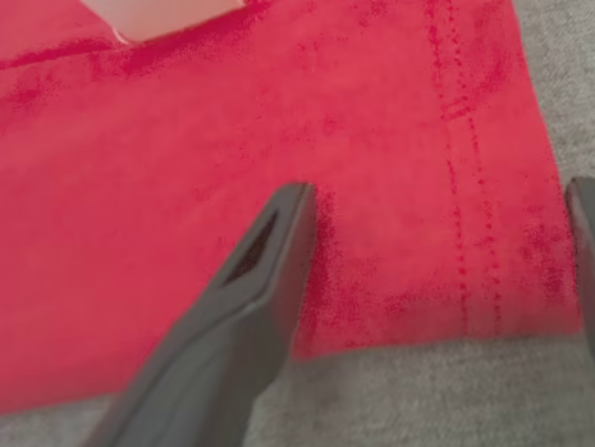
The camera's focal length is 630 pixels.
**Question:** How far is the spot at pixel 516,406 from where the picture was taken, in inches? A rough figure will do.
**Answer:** 4 in

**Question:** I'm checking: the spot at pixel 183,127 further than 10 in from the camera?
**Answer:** no

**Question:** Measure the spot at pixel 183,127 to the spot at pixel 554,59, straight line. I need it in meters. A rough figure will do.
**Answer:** 0.08 m

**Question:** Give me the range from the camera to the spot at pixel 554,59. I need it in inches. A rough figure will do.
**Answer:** 5 in

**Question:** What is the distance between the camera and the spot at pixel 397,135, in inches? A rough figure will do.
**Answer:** 5 in

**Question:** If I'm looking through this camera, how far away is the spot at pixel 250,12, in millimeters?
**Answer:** 161 mm

